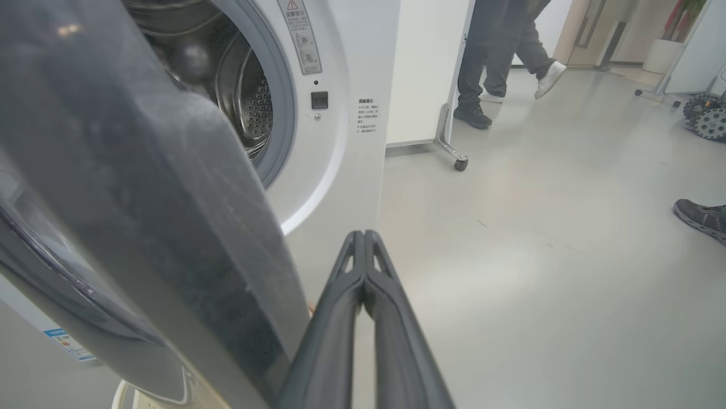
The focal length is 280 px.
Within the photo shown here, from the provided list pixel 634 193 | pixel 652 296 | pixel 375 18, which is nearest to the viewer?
pixel 375 18

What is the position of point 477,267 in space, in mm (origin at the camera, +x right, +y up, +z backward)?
(310, -189, -750)

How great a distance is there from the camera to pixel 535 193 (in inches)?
41.22

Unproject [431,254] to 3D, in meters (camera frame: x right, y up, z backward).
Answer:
(0.196, -0.160, -0.782)

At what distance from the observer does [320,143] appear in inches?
14.95

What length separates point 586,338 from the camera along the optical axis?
1.944ft

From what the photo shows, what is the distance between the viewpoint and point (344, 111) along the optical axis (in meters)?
0.355

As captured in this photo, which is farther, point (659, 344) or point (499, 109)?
point (499, 109)

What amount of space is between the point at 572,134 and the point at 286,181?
5.694ft

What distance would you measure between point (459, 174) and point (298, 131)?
0.914m

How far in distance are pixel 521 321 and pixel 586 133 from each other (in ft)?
4.795

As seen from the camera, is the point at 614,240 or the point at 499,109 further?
the point at 499,109

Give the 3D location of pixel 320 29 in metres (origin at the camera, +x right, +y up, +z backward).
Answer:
(-0.044, 0.178, -0.297)

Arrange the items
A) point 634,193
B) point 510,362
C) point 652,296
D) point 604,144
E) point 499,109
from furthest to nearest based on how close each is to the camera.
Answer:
point 499,109
point 604,144
point 634,193
point 652,296
point 510,362

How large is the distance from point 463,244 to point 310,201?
1.827 ft

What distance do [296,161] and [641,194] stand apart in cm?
138.4

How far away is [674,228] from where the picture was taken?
0.901 m

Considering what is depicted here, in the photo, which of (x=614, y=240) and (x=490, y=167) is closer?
(x=614, y=240)

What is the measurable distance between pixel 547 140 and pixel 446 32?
86.2 centimetres

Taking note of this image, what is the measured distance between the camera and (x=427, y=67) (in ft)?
3.446

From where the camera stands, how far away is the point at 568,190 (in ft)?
3.520

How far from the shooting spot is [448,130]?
4.271 feet

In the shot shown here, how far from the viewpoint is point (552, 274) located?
73.7 centimetres
